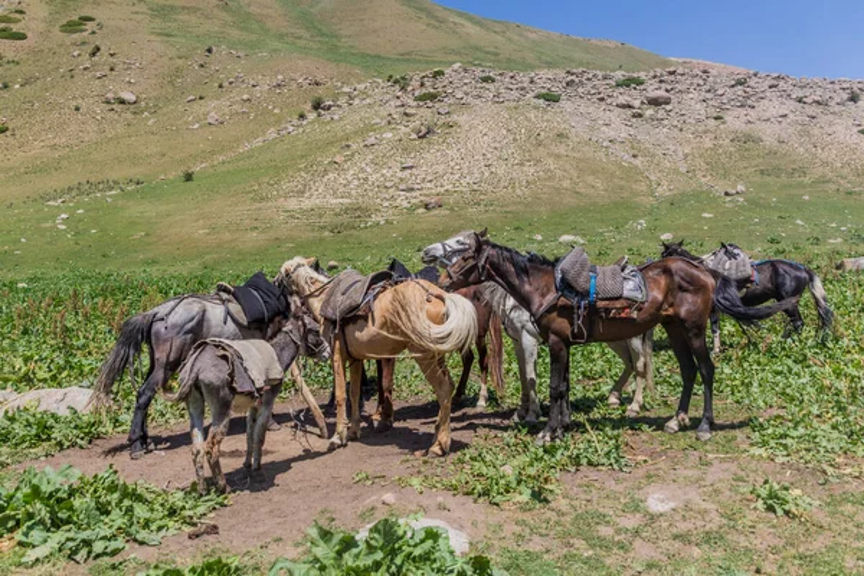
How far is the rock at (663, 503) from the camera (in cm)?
649.6
